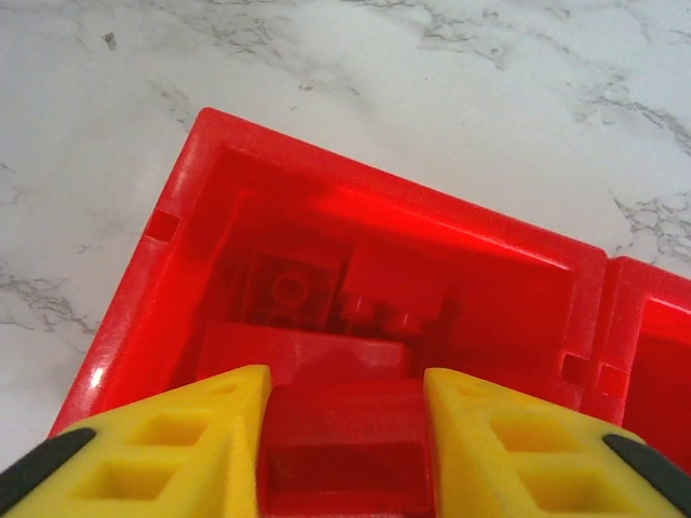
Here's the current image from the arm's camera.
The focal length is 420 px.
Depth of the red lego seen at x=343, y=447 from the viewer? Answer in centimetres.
Around 8.9 cm
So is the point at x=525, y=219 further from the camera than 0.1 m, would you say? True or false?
True
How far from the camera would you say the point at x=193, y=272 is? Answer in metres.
Around 0.119 m
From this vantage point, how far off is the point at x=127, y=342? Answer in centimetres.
Around 10.1 cm
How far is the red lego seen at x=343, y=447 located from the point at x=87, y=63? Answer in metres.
Around 0.207 m
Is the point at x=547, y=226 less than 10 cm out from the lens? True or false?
False
